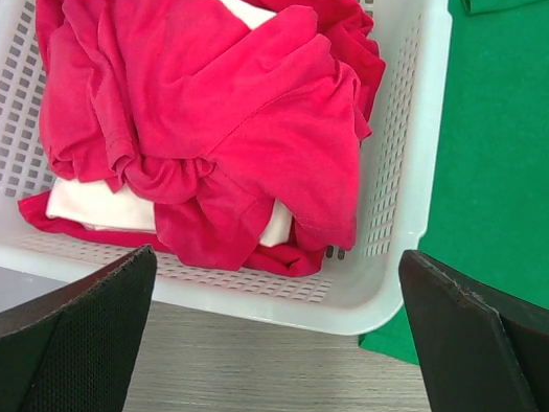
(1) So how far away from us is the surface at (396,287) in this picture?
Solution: 22.2 centimeters
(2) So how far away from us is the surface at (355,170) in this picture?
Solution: 27.5 centimeters
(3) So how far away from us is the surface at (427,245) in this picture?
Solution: 31.9 centimeters
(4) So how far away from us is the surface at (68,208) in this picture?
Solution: 34.6 centimeters
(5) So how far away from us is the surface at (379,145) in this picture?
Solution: 31.3 centimeters
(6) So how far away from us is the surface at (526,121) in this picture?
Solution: 32.1 centimeters
